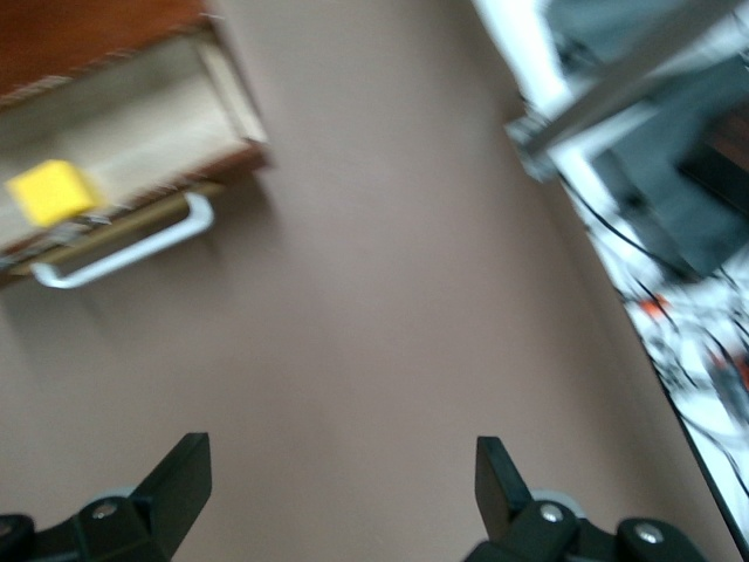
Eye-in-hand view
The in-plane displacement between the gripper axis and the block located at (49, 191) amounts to 278 millimetres to the left and 113 millimetres up.
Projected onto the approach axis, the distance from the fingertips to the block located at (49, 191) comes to 252 millimetres.
